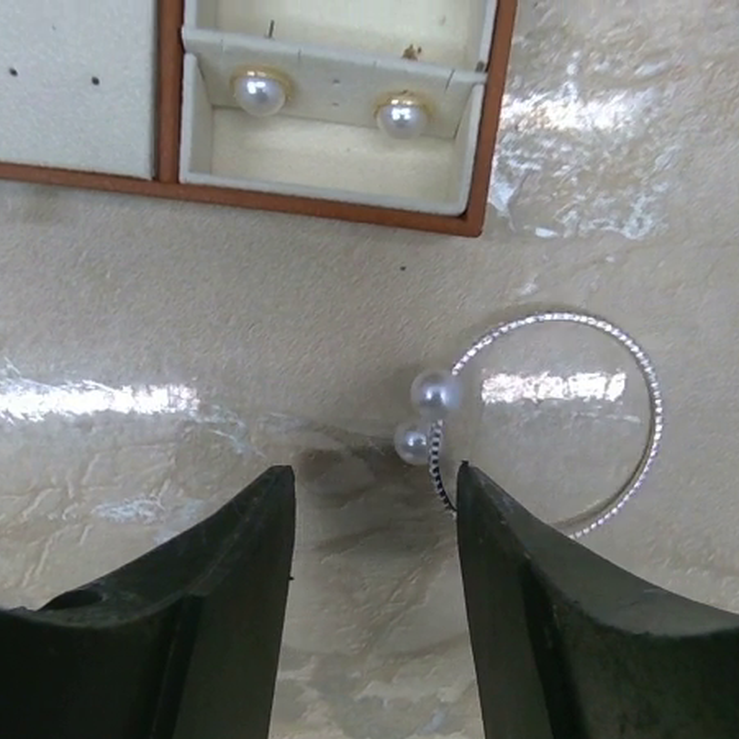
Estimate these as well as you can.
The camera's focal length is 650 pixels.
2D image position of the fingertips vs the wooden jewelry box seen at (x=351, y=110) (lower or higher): Lower.
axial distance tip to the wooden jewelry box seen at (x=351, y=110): 0.05 metres.
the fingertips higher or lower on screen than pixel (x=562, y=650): Higher.
